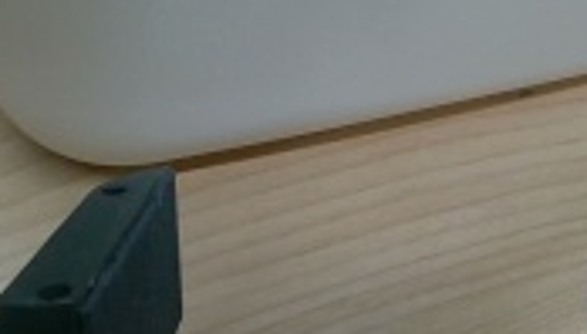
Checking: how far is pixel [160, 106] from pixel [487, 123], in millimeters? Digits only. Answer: 108
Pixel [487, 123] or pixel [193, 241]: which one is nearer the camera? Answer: pixel [193, 241]
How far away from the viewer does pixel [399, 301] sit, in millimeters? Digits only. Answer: 180
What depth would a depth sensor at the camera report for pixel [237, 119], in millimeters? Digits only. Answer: 178
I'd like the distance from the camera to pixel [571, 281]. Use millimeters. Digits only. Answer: 194
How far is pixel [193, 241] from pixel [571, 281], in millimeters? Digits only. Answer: 101
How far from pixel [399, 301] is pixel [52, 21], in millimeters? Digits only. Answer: 102
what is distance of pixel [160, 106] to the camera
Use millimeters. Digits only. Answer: 166
